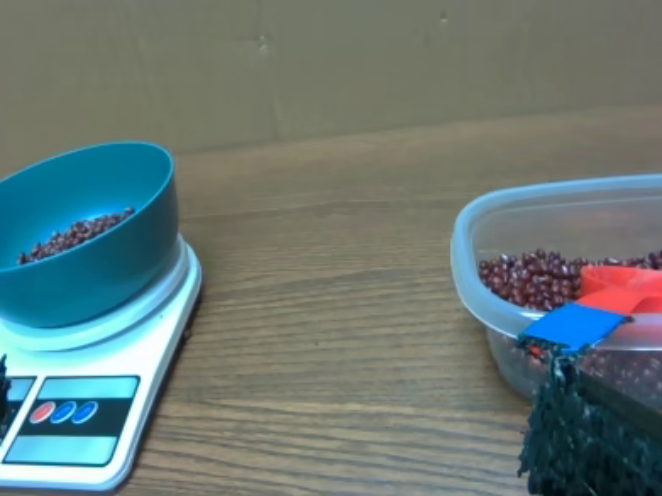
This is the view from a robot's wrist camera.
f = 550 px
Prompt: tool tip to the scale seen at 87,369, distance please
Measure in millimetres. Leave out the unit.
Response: 282

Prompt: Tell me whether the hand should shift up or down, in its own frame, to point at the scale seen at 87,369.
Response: down

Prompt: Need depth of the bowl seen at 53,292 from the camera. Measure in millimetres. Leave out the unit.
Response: 324

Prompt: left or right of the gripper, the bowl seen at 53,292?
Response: left

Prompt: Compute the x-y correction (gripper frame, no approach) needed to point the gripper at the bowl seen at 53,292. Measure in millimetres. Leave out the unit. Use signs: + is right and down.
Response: -131, 119

